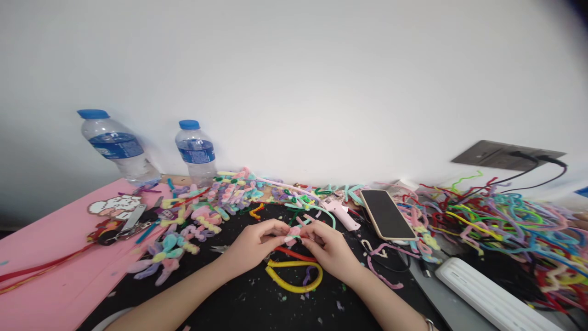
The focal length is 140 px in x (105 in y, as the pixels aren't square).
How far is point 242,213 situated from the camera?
1.119ft

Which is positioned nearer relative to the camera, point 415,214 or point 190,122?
point 190,122

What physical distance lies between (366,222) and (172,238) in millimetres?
414

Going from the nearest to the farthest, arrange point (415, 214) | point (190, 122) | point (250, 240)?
point (250, 240), point (190, 122), point (415, 214)

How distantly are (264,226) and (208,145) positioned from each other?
25.6 cm

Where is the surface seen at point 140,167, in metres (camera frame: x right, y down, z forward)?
(-0.357, 0.005, 0.337)

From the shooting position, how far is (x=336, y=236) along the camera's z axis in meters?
0.237

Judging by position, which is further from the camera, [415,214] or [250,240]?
[415,214]

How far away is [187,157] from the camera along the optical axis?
12.08 inches

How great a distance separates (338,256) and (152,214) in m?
0.372

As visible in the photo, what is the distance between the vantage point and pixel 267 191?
1.385ft

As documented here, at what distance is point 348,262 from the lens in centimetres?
22.2

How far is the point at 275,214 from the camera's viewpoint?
0.356 m

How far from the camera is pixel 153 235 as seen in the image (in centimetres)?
27.1

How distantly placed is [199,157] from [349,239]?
409mm

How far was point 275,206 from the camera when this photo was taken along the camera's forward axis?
380mm

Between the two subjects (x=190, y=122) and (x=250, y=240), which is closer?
(x=250, y=240)

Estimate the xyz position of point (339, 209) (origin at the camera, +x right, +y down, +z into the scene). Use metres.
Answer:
(0.115, 0.147, 0.365)

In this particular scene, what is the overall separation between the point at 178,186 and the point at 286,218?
303mm

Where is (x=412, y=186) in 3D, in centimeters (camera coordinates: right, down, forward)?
(34.5, 8.2, 42.3)

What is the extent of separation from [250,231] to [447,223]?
49.0 centimetres

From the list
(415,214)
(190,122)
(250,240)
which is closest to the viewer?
(250,240)

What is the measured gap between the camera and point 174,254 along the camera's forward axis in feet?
0.790
